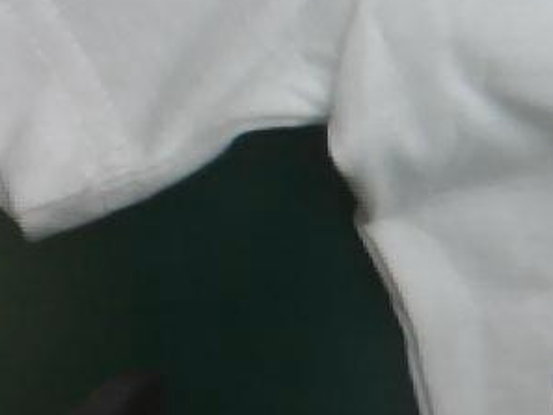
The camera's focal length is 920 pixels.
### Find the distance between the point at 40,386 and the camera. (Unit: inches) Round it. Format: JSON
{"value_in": 8}

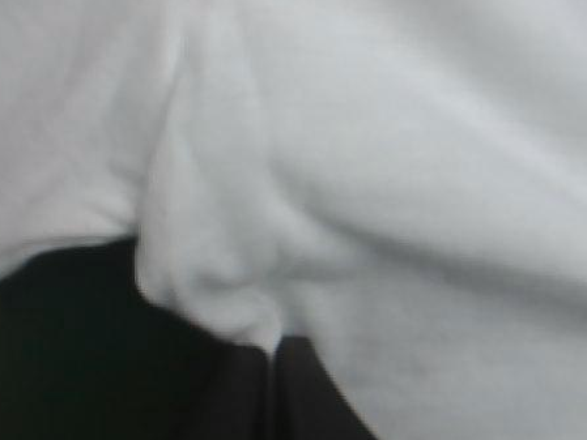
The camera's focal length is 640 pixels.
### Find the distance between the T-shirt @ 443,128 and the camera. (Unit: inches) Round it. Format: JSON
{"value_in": 5}

